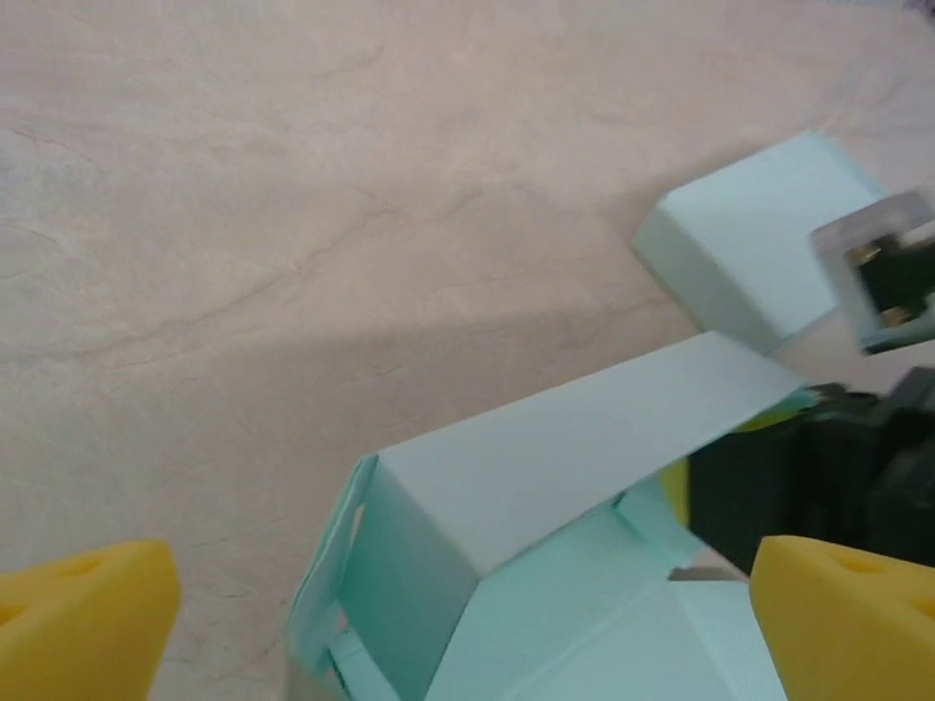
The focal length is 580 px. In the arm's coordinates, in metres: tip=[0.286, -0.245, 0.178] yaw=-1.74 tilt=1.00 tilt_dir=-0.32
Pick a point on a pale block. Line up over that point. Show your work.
Pale block: at (763, 234)
Going straight down, the gripper lands at: (438, 589)
Offset right in the image ≈ 0.200 m
Offset up in the image ≈ 0.203 m
Image right, in the arm's axes = (cos(yaw), sin(yaw)) = (cos(-1.74), sin(-1.74)) = (-0.168, -0.986)
Image up, in the arm's axes = (-sin(yaw), cos(yaw)) = (0.986, -0.168)
Move = offset right × image right + offset up × image up = 0.200 × (-0.168, -0.986) + 0.203 × (0.986, -0.168) = (0.167, -0.231) m
Goal = tip + move = (0.286, -0.245) + (0.167, -0.231) = (0.453, -0.476) m
Distance to move = √(0.167² + (-0.231)²) = 0.285 m
Lined up already (within 0.02 m)? 0.285 ≥ 0.02, so no
